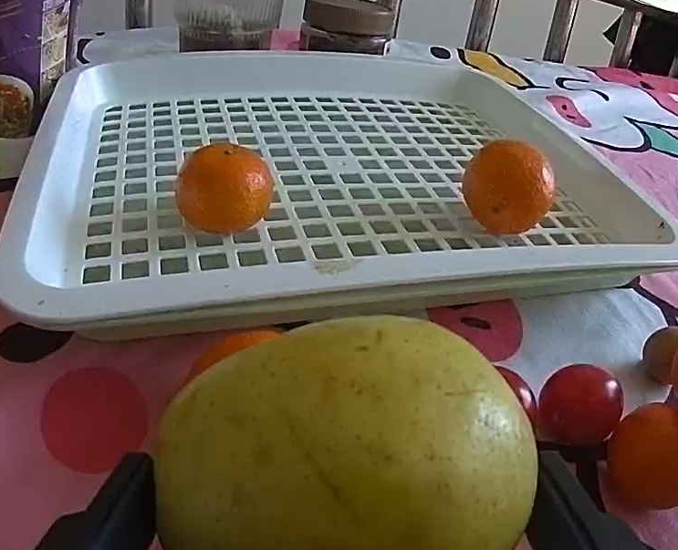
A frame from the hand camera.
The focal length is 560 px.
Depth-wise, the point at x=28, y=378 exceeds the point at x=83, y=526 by 9.4cm.
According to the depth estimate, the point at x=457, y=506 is 7.6cm from the camera.
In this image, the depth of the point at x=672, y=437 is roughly 15.2cm.
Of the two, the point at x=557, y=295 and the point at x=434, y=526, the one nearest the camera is the point at x=434, y=526.
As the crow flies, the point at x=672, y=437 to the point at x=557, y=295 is 11.0cm.
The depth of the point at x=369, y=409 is 8.2cm.
